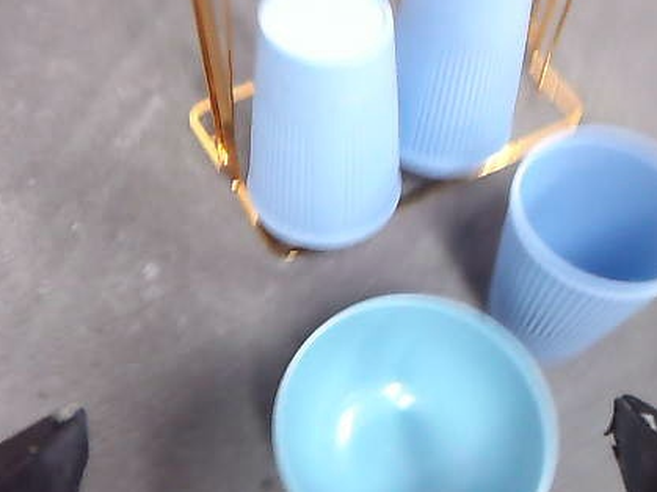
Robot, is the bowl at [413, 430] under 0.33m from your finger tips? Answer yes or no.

yes

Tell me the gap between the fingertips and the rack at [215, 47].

about 272mm

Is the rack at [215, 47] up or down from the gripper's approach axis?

up

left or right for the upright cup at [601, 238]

right

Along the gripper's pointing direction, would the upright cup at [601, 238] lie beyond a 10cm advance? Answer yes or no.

yes

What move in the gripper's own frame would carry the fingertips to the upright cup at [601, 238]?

right 125mm, down 50mm, forward 236mm

